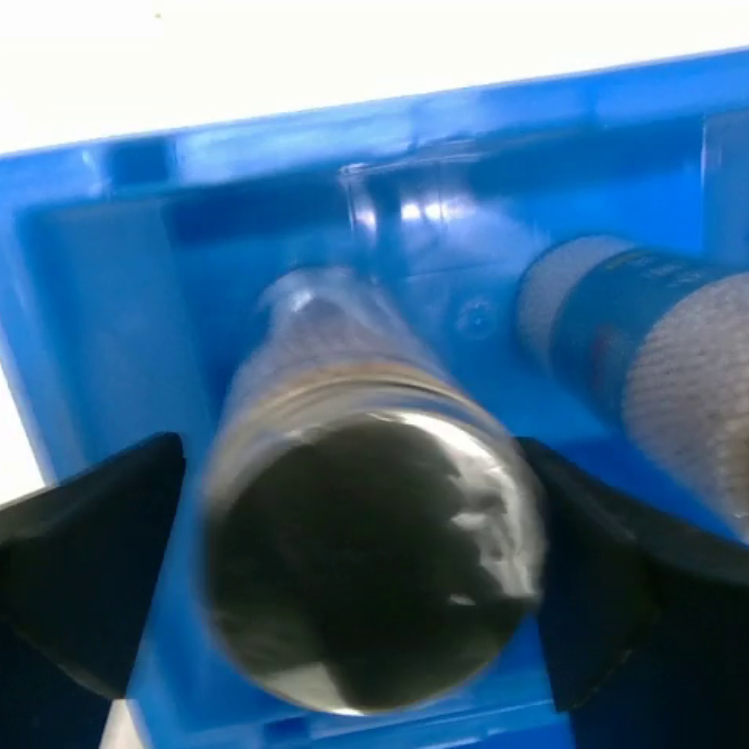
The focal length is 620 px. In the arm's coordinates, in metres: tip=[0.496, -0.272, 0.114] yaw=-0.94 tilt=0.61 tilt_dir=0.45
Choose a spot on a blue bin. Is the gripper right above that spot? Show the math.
Blue bin: pixel (120, 258)
Going straight down, the gripper lands at: (342, 449)
Gap right in the picture ~ -0.072 m
Gap up in the picture ~ 0.039 m
Picture right, in the arm's axes = (cos(yaw), sin(yaw)) = (cos(-0.94), sin(-0.94)) = (0.590, -0.808)
Picture up, in the arm's axes = (-sin(yaw), cos(yaw)) = (0.808, 0.590)
Move = gap right * picture right + gap up * picture up = -0.072 * (0.590, -0.808) + 0.039 * (0.808, 0.590) = (-0.011, 0.081) m
Target = tip + move = (0.496, -0.272) + (-0.011, 0.081) = (0.485, -0.191) m
Length of the move = sqrt((-0.011)**2 + 0.081**2) = 0.082 m
Lined up (within 0.02 m)? 0.082 >= 0.02, so no
